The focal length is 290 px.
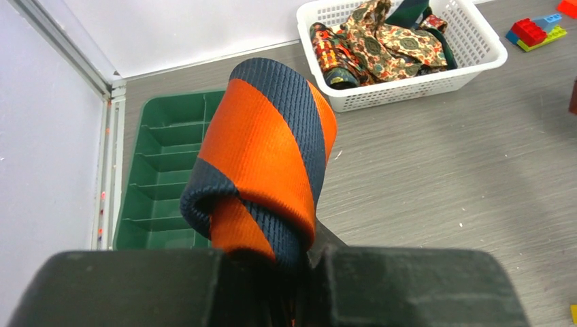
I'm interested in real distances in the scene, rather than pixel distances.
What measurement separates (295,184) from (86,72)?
78.2 centimetres

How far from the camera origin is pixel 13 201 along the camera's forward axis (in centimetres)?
42.8

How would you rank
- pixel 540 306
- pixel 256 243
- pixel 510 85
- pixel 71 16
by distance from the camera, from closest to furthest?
1. pixel 256 243
2. pixel 540 306
3. pixel 71 16
4. pixel 510 85

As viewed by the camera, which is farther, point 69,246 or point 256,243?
point 69,246

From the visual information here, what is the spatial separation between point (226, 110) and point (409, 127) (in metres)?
0.575

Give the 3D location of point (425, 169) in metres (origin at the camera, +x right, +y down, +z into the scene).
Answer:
(0.254, 0.010, 0.543)

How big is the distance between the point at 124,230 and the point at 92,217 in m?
0.186

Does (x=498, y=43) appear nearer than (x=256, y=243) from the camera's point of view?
No

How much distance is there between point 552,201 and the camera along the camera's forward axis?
499 millimetres

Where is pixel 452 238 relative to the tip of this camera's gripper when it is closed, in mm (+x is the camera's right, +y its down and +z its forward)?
(273, 105, 333)

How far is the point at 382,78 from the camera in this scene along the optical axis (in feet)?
1.916

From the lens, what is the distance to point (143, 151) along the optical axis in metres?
0.522

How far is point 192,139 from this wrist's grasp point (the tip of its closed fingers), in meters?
0.479

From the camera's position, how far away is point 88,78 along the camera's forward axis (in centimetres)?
67.5

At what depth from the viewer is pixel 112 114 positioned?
2.203 feet

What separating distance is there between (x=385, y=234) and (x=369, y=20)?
42.9 cm

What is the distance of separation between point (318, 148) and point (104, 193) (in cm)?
64.1

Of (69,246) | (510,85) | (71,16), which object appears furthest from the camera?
(510,85)

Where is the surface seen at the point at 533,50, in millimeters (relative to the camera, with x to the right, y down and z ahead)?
(552, -256, 657)

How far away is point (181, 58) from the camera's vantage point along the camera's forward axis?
2.348 feet

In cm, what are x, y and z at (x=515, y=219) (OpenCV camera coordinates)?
(38.2, 9.3, 49.0)

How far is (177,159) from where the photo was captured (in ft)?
1.768

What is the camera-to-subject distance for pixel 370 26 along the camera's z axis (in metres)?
0.611

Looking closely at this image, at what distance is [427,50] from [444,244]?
37.9 cm

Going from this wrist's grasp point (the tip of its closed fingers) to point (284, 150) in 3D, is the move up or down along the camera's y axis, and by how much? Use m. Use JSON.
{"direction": "up", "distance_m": 0.021}

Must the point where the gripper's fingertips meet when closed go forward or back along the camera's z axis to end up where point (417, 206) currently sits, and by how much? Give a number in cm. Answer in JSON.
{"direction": "forward", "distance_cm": 36.3}

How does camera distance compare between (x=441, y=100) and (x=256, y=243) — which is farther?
(x=441, y=100)
